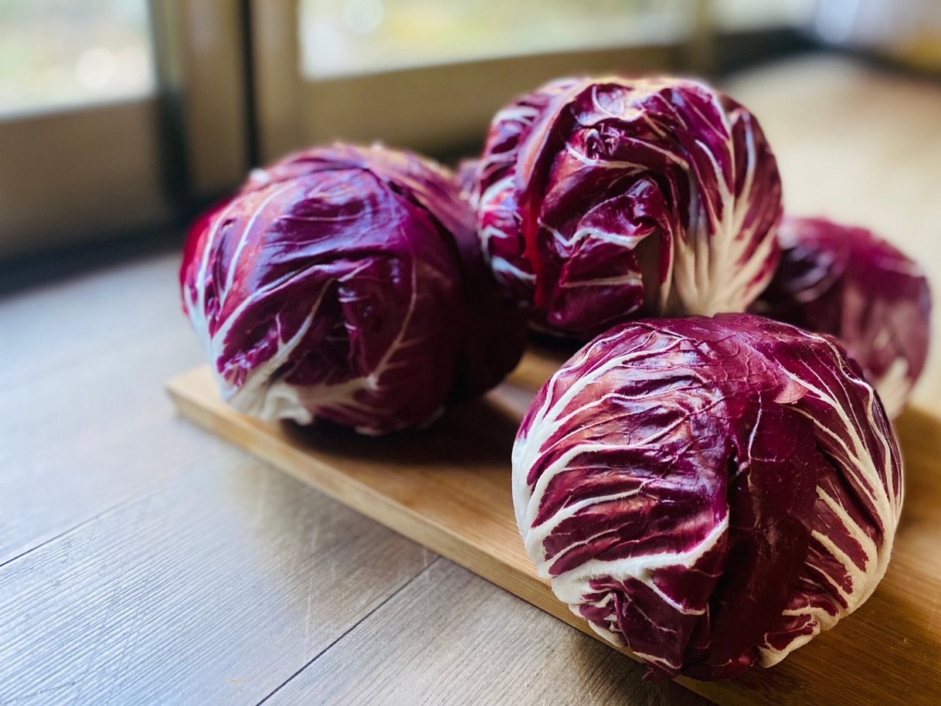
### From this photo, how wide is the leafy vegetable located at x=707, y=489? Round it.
about 12 centimeters

